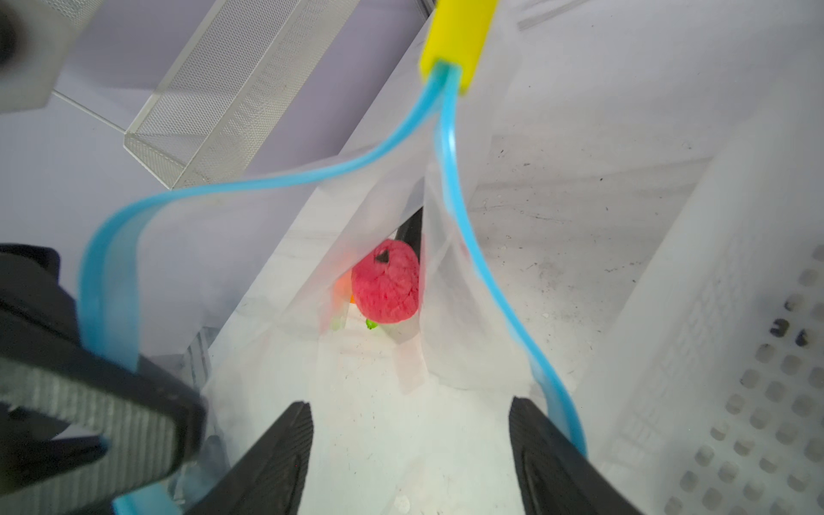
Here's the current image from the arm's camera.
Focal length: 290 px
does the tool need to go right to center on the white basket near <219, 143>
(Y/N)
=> N
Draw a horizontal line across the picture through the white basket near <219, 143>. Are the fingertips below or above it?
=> below
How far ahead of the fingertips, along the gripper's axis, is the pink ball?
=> 6.0 inches
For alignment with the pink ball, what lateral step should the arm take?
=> 0.7 inches to the left
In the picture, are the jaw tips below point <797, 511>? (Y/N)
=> N
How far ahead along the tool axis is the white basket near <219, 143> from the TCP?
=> 10.8 inches
